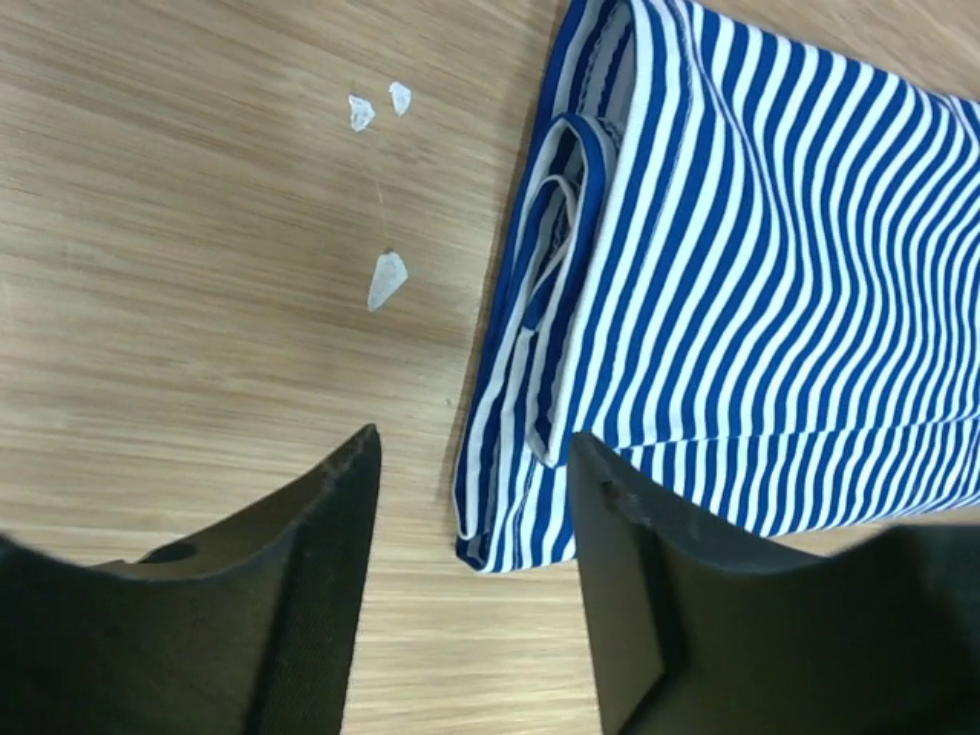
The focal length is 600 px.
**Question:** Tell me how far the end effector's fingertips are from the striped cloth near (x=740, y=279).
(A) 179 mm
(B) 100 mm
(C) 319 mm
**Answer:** B

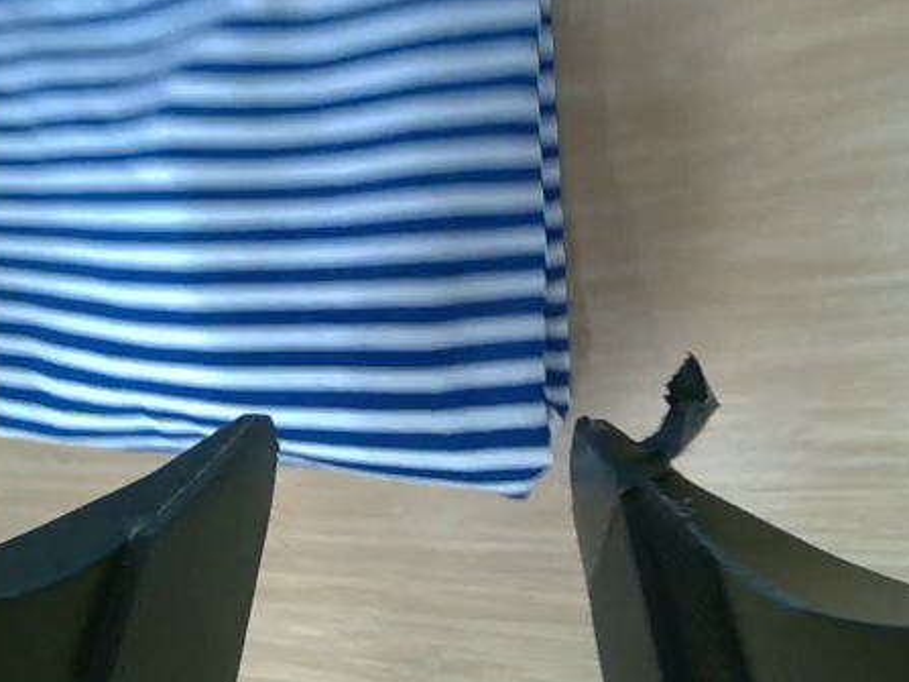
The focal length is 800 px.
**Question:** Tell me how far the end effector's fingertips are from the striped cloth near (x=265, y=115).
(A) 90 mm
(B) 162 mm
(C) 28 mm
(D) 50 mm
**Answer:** A

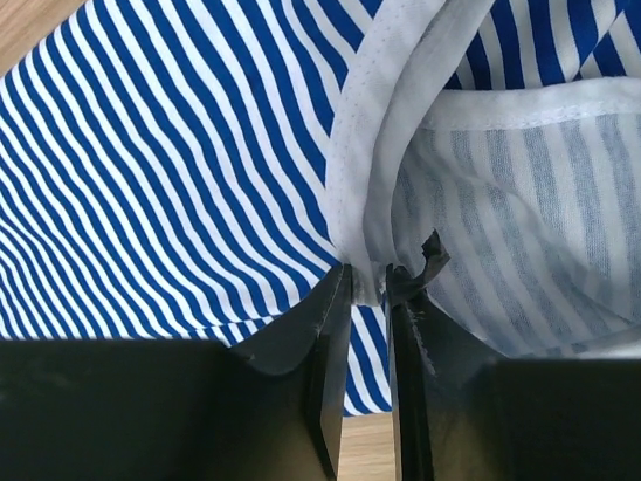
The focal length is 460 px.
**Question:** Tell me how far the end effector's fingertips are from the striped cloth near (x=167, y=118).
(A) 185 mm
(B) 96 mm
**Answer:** B

